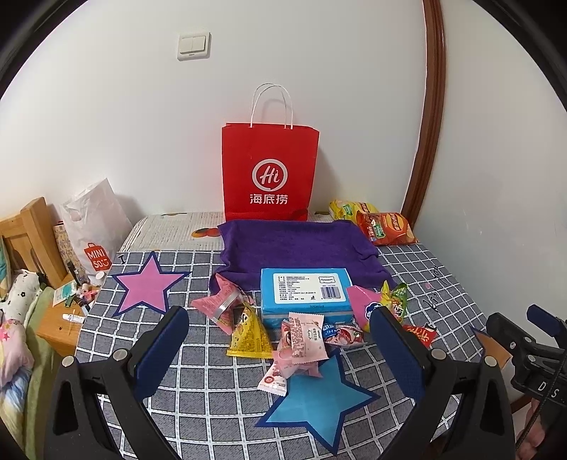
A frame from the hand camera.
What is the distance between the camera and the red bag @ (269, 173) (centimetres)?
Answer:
Approximately 50.1 cm.
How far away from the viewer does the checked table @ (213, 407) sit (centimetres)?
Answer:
Approximately 21.7 cm.
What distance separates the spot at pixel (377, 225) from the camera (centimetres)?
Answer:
The spot at pixel (377, 225) sits about 56.6 cm away.
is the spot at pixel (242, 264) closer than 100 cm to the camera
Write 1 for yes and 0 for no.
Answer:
1
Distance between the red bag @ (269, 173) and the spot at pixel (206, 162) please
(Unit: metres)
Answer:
Looks like 0.211 m.
